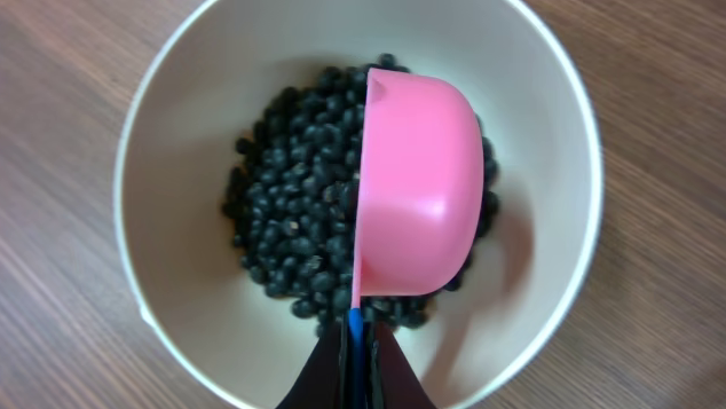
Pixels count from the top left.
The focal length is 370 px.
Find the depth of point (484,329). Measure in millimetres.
137 millimetres
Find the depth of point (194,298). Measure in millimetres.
148 millimetres
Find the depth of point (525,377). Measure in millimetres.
204 millimetres
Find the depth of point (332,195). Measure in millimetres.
169 millimetres
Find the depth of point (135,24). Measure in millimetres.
269 millimetres
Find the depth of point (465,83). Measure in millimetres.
164 millimetres
